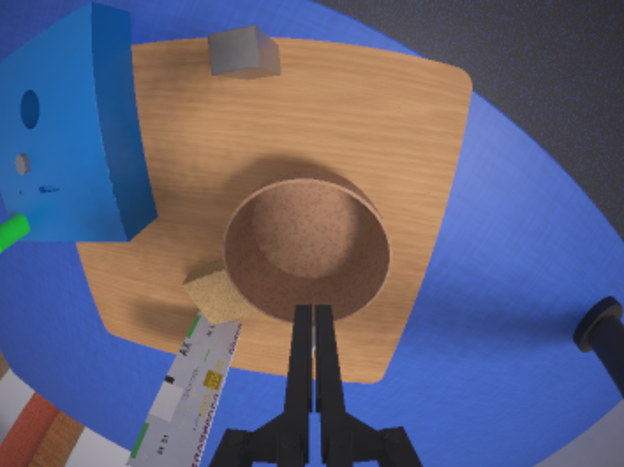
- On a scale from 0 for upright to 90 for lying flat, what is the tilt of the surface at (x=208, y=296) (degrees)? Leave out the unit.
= 90
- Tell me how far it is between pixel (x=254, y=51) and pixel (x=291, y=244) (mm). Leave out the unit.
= 149
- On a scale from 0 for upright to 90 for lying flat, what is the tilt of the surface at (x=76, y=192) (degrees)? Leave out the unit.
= 90
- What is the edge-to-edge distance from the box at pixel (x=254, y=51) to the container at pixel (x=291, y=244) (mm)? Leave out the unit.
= 61
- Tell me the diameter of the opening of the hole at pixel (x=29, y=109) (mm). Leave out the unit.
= 33
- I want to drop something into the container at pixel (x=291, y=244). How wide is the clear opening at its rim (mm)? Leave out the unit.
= 104
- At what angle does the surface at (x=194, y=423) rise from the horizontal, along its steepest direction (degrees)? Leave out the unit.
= 90
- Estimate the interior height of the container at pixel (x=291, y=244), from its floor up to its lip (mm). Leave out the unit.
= 49
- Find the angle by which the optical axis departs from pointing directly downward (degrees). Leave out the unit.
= 27
